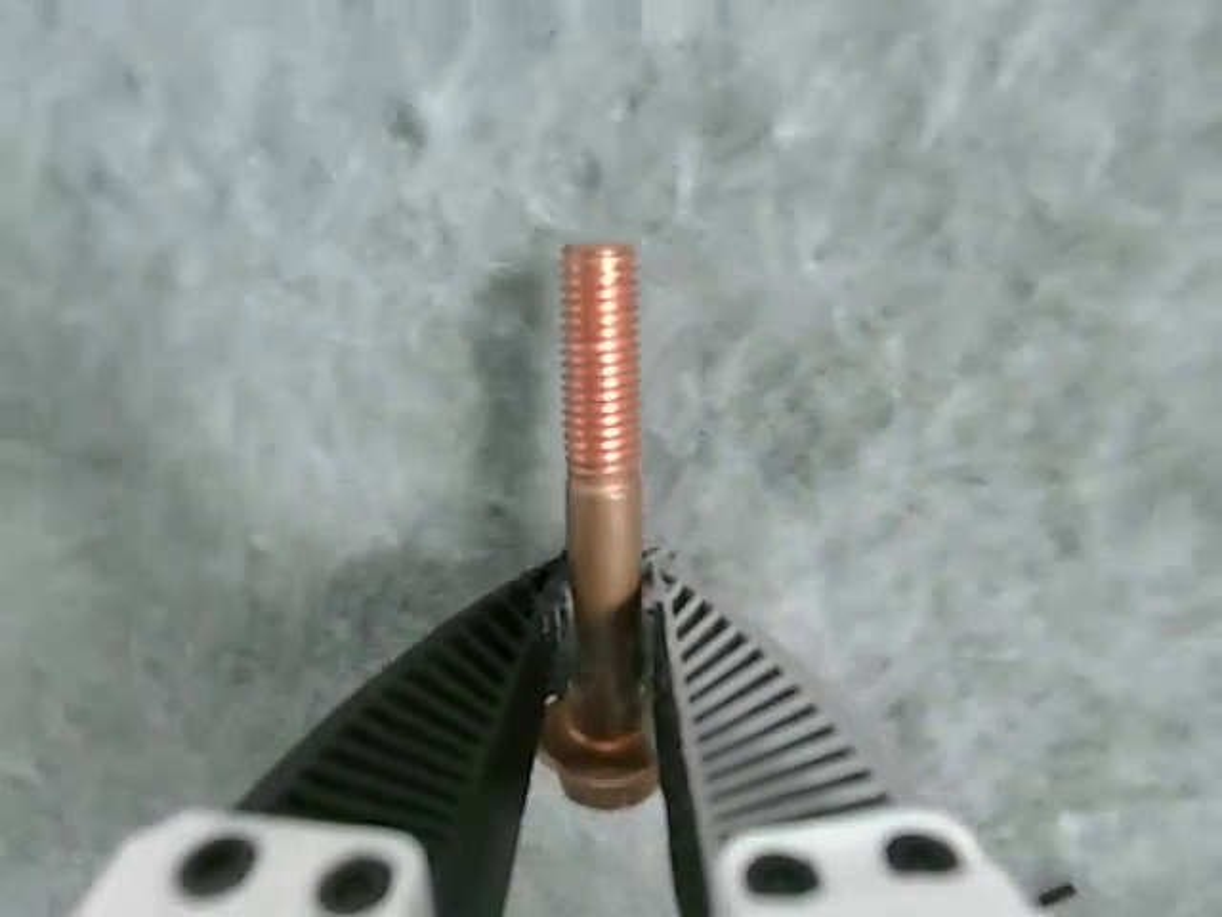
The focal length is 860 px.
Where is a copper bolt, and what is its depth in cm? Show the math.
Location: (596, 744)
Opposite edges: (579, 245), (601, 806)
Size in pixels = √((601 − 579)² + (806 − 245)²) = 561 px
Real size ≈ 7.9 cm
Distance = focal length × real size / size in pixels = 860 × 7.9 / 561 = 12.1 cm
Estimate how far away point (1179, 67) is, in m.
0.11
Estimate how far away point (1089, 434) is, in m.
0.13
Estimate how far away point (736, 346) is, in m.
0.13
